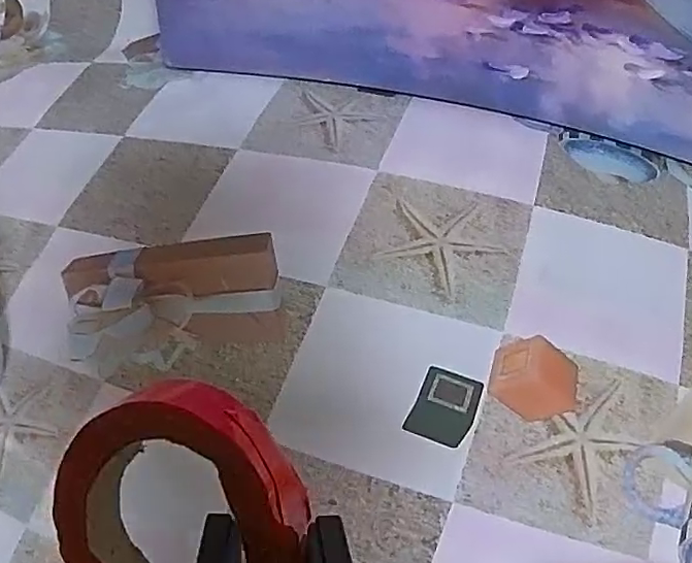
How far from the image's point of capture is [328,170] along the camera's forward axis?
0.269 metres

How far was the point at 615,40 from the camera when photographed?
23.9cm

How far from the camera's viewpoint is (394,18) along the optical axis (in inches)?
10.65

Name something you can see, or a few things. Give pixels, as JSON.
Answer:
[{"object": "red tape ring", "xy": [177, 486]}]

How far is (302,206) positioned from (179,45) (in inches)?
5.23

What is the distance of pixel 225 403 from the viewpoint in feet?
0.404

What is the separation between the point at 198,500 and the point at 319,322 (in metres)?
0.076

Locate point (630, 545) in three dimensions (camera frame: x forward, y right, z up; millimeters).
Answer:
(170, 90, -77)

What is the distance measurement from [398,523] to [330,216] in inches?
4.90

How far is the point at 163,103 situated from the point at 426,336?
19.2cm

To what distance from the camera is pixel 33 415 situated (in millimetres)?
215

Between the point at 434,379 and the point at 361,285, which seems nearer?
the point at 434,379

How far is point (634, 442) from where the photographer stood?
188 millimetres

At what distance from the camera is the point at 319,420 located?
8.03 inches

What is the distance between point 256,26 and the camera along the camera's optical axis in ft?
0.972

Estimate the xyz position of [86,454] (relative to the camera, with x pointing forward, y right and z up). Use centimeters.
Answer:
(11.8, -5.3, -3.5)

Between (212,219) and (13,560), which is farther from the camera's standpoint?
(212,219)

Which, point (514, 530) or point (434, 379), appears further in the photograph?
point (434, 379)
